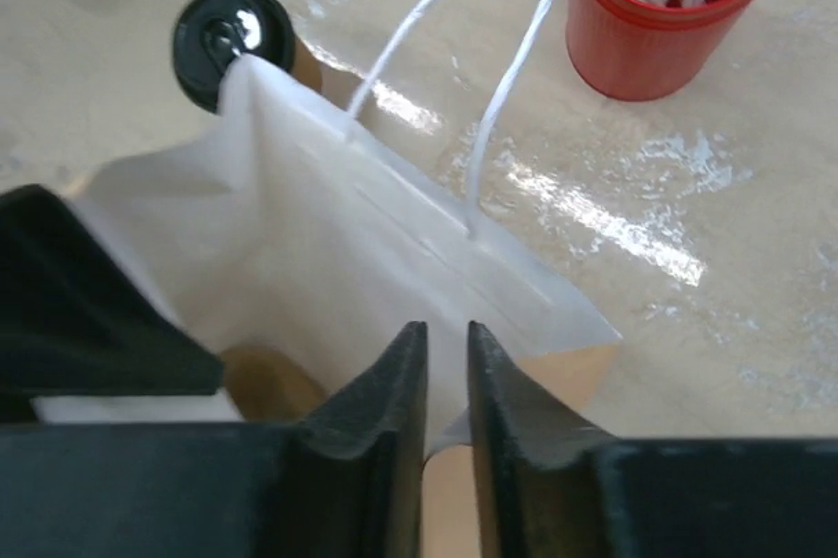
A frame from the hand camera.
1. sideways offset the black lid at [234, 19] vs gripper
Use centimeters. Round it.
It's 14 cm to the left.
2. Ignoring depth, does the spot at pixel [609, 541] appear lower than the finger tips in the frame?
Yes.
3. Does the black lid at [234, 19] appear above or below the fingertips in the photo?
In the photo, the black lid at [234, 19] is above the fingertips.
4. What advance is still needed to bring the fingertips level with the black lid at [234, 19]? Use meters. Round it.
Close to 0.26 m.
